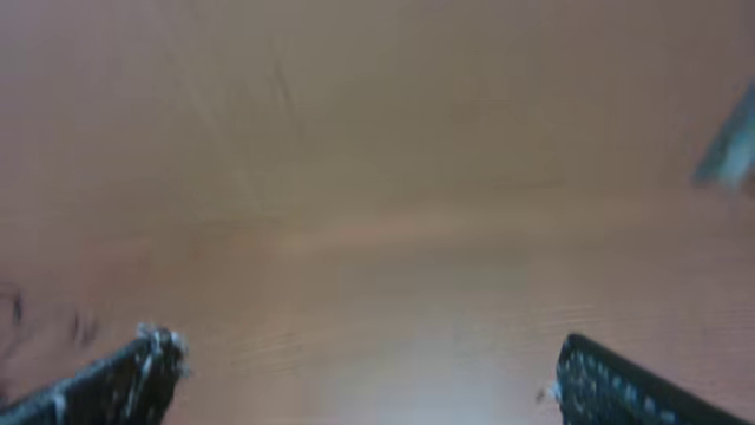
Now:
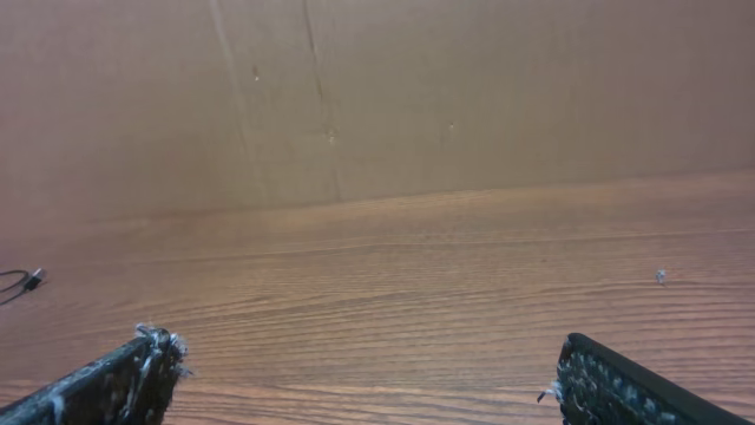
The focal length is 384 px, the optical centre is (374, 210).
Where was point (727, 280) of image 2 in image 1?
[611, 323]
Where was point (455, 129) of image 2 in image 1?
[428, 169]
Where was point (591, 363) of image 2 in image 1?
on the gripper
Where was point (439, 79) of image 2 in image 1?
[412, 134]
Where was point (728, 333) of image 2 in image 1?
hidden
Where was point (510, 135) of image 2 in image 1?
[473, 171]
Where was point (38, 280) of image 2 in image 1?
[95, 328]
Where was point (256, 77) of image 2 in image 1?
[242, 136]
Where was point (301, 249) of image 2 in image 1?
[311, 288]
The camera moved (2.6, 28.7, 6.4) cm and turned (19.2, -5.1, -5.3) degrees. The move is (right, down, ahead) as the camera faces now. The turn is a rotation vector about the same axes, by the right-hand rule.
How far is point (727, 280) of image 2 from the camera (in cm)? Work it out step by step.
In image 1: (611, 323)
Lens distortion: small
With the camera's turn undone = (611, 323) rotated by (-19.2, 5.1, 5.3) degrees = (695, 532)
Disparity in y = 532 − 280 = 252 px
Pixels from centre = 532 − 210 = 322 px
Depth = (focal length × move down − pixels from centre × move ahead) ÷ disparity = (384 × 28.7 − 322 × 6.4) ÷ 252 = (11020.8 − 2060.8) ÷ 252 = 8960 ÷ 252 = 35.6 cm
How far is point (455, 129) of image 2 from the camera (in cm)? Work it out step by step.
In image 1: (428, 169)
Lens distortion: small
With the camera's turn undone = (428, 169) rotated by (-19.2, 5.1, 5.3) degrees = (463, 307)
Disparity in y = 307 − 129 = 178 px
Pixels from centre = 307 − 210 = 97 px
Depth = (focal length × move down − pixels from centre × move ahead) ÷ disparity = (384 × 28.7 − 97 × 6.4) ÷ 178 = (11020.8 − 620.8) ÷ 178 = 10400 ÷ 178 = 58.4 cm
